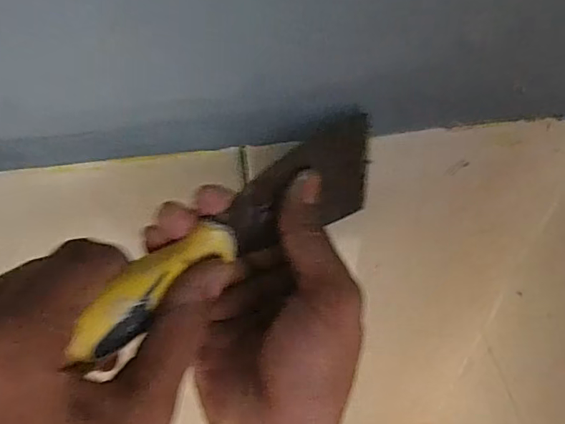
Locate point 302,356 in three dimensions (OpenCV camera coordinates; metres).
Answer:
(0.009, 0.063, 0.206)

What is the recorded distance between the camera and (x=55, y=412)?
14.6cm

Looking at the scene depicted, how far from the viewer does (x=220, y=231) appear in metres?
0.210

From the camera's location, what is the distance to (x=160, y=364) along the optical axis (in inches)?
7.20

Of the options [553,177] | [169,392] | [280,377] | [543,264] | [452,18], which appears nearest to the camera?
[169,392]

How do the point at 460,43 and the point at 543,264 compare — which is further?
the point at 543,264

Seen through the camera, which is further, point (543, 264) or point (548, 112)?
point (543, 264)

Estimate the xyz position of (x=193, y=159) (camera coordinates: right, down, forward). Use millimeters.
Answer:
(-44, -26, 237)

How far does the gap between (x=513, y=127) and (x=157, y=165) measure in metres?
0.189

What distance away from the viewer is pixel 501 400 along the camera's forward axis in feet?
1.325

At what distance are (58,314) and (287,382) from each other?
99mm

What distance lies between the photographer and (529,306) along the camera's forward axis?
342 mm

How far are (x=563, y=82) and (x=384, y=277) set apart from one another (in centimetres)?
16.2

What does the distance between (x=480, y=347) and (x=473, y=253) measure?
0.500ft

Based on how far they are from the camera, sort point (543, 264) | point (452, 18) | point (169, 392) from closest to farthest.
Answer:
point (169, 392), point (452, 18), point (543, 264)

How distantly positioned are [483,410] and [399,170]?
0.303m

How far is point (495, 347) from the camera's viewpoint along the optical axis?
407mm

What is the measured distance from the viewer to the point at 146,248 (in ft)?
0.680

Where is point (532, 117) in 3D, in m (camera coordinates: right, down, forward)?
(0.132, -0.050, 0.247)

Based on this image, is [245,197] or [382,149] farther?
[382,149]

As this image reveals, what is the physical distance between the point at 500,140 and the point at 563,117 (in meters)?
0.033

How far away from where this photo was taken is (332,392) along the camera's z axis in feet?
0.709

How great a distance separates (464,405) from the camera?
0.487 meters
